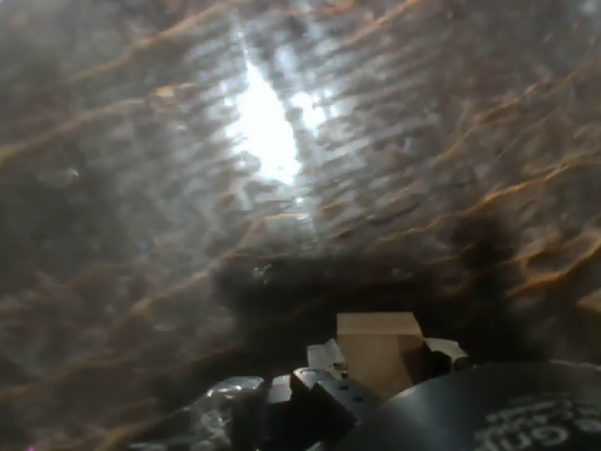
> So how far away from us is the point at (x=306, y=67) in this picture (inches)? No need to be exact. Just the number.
11
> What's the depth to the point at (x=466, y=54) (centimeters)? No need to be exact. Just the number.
28
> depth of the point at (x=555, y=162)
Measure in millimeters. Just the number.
283
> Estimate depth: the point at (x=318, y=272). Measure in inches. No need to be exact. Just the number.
11
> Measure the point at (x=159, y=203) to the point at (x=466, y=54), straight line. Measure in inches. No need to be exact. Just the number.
6
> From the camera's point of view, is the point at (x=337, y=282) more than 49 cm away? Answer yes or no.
No.
